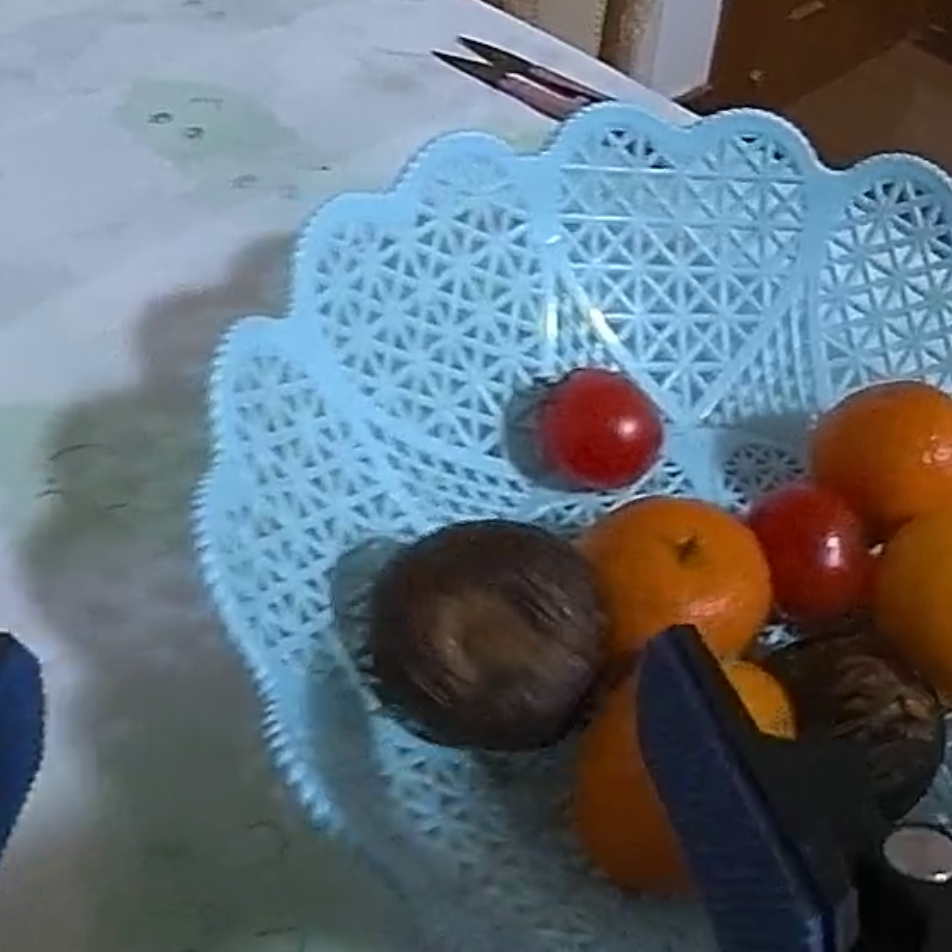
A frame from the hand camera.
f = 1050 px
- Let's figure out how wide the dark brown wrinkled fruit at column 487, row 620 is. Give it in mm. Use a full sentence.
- To fit around the dark brown wrinkled fruit at column 487, row 620, the fingers should spread 39 mm.
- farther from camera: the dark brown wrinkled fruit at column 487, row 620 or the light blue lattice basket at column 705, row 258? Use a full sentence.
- Between the light blue lattice basket at column 705, row 258 and the dark brown wrinkled fruit at column 487, row 620, the one that lies farther from the camera is the light blue lattice basket.
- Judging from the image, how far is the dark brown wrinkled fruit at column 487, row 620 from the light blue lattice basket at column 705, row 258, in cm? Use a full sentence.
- The straight-line distance between the dark brown wrinkled fruit at column 487, row 620 and the light blue lattice basket at column 705, row 258 is 12.7 cm.
